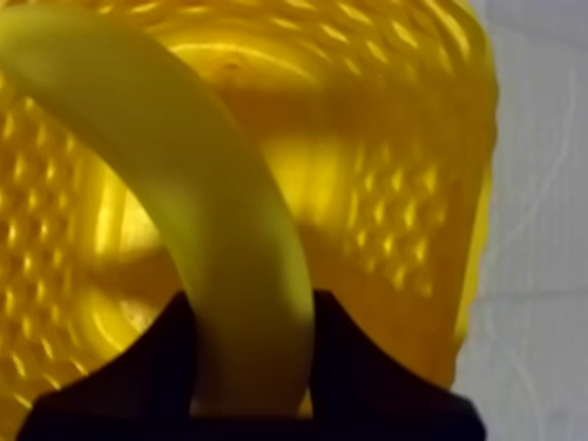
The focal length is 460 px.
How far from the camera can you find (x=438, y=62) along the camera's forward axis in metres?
0.168

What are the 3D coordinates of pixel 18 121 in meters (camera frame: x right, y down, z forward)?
(-0.107, -0.039, 0.152)

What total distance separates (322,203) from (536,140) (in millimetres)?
154

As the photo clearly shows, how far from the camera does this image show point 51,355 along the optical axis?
17.9 cm

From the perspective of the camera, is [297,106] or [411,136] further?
[297,106]

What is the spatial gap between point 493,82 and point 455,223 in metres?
0.053

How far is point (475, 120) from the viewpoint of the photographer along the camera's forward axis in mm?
152

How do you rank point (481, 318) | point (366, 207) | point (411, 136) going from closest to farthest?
point (411, 136) < point (366, 207) < point (481, 318)

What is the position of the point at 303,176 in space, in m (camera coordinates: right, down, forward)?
(0.005, -0.023, 0.236)

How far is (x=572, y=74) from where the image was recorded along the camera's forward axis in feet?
0.885

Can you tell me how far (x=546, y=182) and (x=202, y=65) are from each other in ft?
0.738

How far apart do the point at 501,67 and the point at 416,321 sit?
184 millimetres

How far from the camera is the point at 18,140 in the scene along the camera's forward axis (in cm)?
15.5

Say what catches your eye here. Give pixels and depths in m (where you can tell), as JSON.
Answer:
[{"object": "banana", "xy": [196, 192]}, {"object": "basket", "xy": [416, 211], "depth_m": 0.185}]

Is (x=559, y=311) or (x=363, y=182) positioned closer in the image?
(x=363, y=182)

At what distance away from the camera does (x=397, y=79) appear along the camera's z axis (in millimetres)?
193

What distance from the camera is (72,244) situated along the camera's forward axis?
0.203 meters

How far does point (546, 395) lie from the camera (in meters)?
0.275
